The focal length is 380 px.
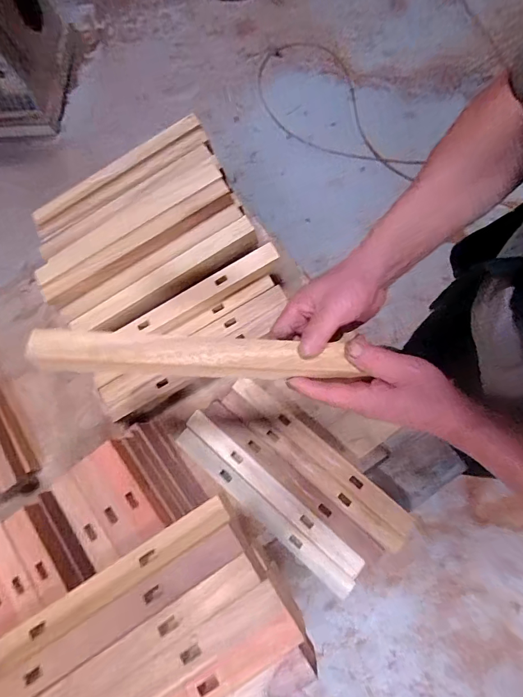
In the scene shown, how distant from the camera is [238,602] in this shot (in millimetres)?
352

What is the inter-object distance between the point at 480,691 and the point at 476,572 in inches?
11.31

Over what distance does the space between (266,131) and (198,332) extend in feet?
4.196

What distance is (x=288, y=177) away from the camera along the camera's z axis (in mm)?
1456

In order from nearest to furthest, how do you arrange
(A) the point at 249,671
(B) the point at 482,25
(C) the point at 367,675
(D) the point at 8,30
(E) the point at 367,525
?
(A) the point at 249,671 < (E) the point at 367,525 < (C) the point at 367,675 < (D) the point at 8,30 < (B) the point at 482,25

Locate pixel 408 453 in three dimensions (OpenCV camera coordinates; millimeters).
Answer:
(228, 163, 593)

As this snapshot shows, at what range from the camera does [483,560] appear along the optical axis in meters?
1.137

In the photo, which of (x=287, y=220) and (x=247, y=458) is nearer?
(x=247, y=458)

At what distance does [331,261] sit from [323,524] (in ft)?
3.680

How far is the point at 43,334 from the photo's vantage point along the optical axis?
1.159ft

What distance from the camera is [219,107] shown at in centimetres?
156.2

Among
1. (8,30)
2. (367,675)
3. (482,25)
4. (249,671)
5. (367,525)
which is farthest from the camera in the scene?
(482,25)

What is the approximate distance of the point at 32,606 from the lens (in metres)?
0.424

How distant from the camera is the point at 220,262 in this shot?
60.7cm

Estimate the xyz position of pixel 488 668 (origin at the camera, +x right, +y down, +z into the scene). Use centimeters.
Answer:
(62.2, 87.7, 104.6)

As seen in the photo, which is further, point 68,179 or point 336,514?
point 68,179

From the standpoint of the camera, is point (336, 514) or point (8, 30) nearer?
point (336, 514)

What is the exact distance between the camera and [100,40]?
64.35 inches

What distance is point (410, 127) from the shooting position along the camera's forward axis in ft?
4.866

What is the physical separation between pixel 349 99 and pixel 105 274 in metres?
1.460

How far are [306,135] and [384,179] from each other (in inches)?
14.32

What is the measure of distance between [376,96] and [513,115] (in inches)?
57.81

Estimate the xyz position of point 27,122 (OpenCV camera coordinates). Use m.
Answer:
(-0.974, -0.944, 1.592)
